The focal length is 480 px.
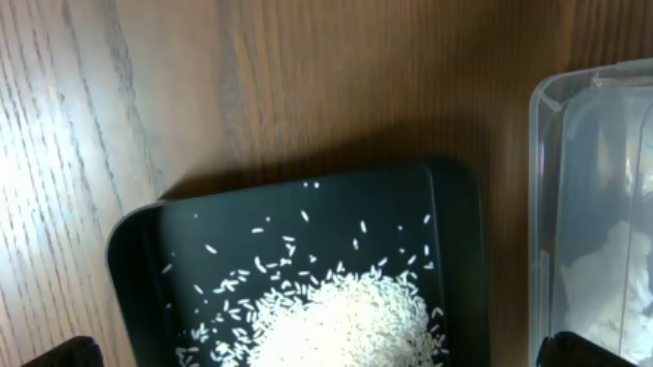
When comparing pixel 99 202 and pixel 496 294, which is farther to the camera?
pixel 496 294

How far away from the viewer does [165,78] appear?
24.7cm

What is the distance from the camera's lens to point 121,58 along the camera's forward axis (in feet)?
0.79

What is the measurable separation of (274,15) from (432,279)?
0.18 m

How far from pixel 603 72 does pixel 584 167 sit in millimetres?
58

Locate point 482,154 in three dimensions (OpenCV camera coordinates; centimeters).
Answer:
(9.3, -1.8, 28.8)

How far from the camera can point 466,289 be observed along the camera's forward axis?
0.29 meters

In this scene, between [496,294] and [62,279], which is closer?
[62,279]

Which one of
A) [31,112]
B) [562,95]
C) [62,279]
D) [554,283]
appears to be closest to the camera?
[31,112]

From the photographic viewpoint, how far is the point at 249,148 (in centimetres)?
26.3

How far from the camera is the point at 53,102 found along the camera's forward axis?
0.24 m

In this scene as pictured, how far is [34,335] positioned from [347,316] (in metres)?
0.18

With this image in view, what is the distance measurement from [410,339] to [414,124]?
0.448 ft

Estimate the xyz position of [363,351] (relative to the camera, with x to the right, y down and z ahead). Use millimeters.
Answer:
(23, 106, 301)

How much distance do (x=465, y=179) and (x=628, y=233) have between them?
0.09 meters

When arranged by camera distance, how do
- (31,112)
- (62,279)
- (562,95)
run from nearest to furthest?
(31,112) → (62,279) → (562,95)

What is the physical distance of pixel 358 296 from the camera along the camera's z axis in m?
0.29

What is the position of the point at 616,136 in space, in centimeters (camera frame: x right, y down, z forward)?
(15.3, -2.5, 25.4)

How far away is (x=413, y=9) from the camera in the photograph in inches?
10.30

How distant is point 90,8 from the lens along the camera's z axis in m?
0.23

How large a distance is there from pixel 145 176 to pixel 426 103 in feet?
0.53

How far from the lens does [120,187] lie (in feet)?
0.84

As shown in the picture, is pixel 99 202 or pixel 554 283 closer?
pixel 99 202
